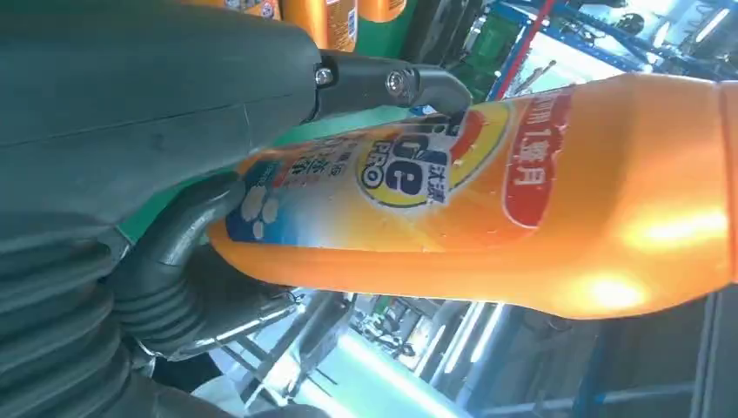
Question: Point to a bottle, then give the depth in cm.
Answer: (540, 200), 11.8 cm

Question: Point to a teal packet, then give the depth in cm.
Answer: No teal packet in view, so I can't say.

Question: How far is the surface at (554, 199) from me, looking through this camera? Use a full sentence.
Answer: The camera's distance to the surface at (554, 199) comes out to 11.7 cm.

